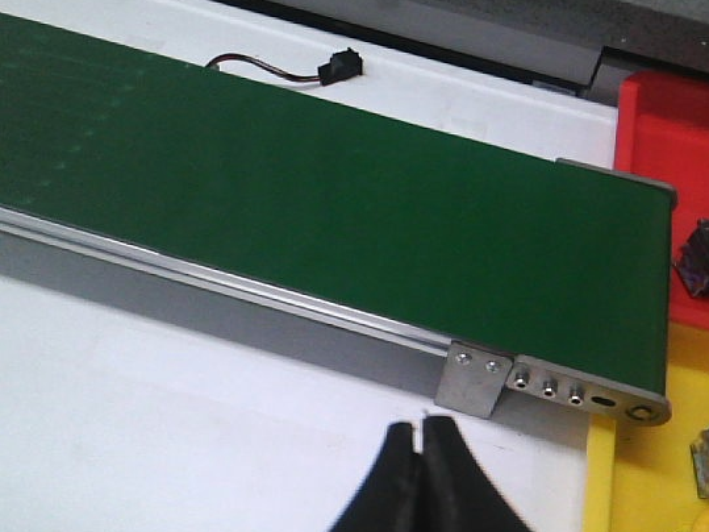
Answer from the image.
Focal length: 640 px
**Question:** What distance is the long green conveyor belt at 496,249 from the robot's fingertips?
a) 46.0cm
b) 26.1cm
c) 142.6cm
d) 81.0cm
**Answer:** b

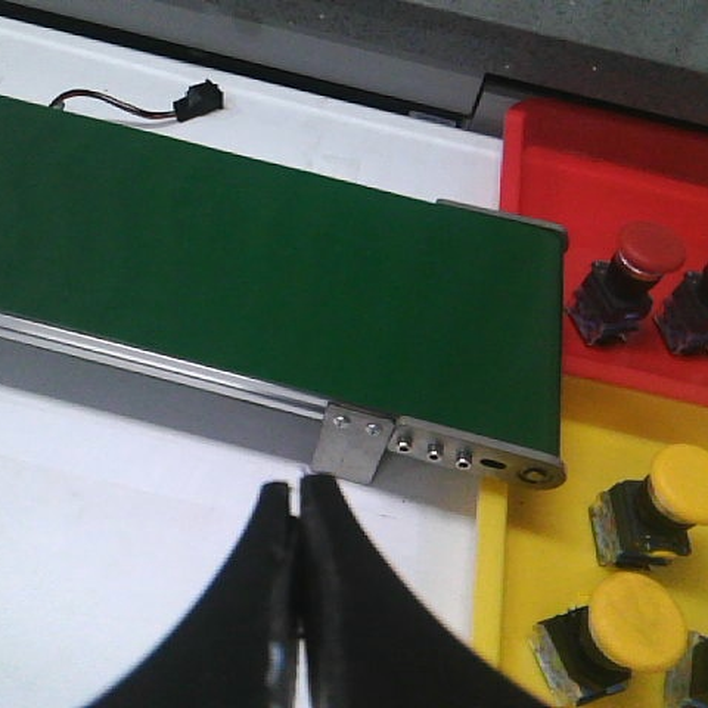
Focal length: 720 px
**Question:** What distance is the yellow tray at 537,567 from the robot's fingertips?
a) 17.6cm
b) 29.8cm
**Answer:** b

